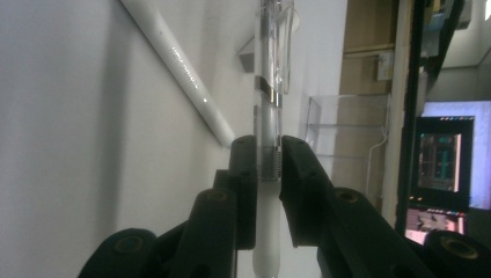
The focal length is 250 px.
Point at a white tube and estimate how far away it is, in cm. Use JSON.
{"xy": [191, 83], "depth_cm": 15.3}
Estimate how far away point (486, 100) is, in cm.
299.8
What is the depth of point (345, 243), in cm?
5.3
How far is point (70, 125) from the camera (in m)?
0.11
